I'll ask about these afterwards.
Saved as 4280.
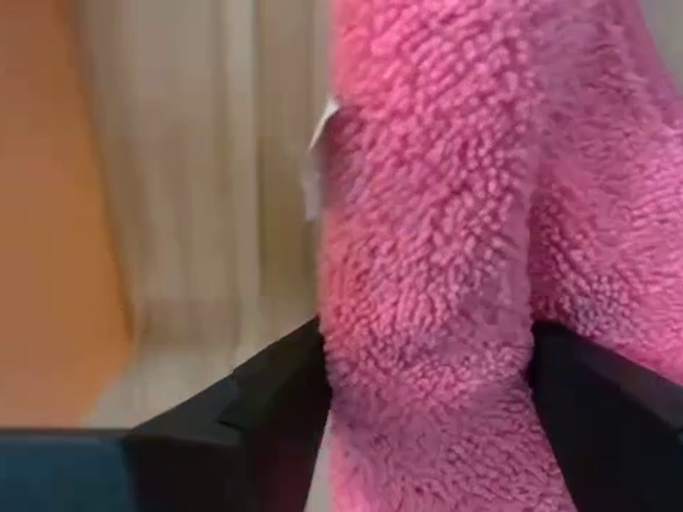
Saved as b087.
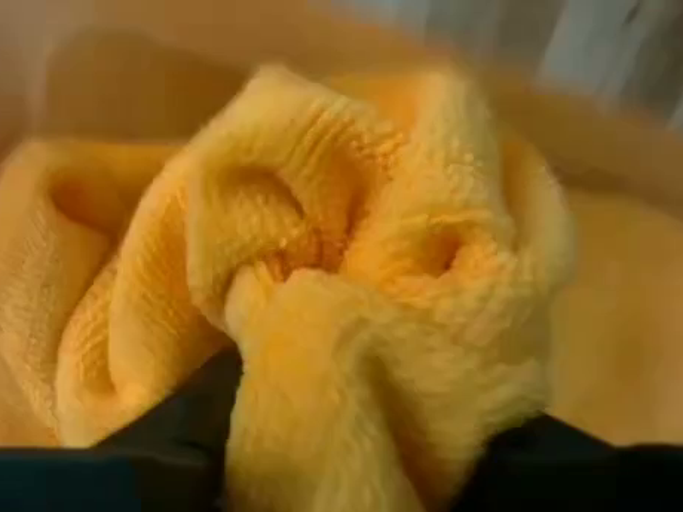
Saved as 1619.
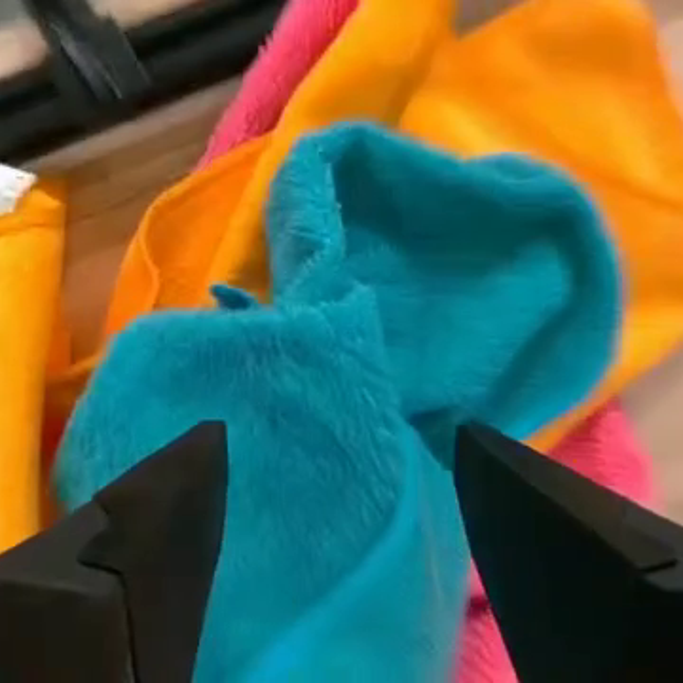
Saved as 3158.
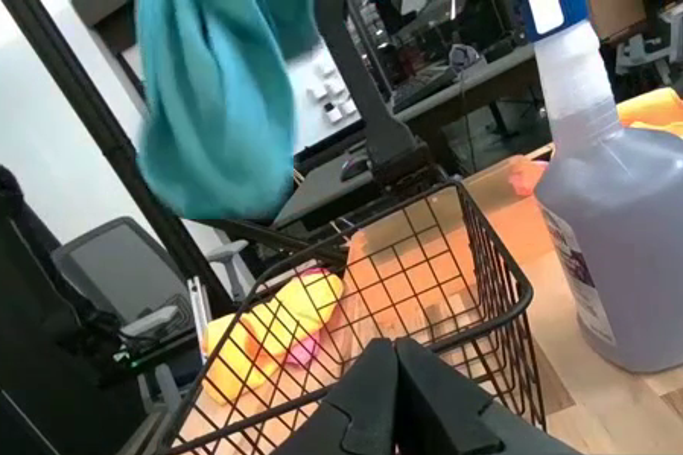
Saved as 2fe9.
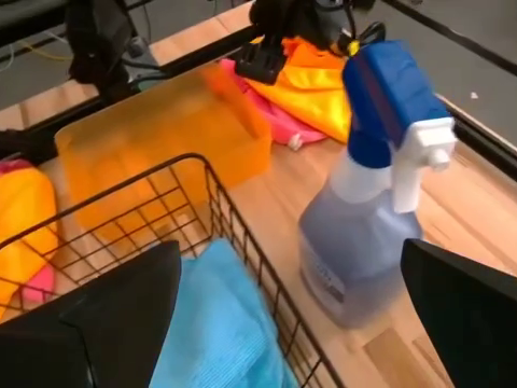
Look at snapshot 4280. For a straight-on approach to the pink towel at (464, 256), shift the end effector 0 inches to the right and 1 inch up.
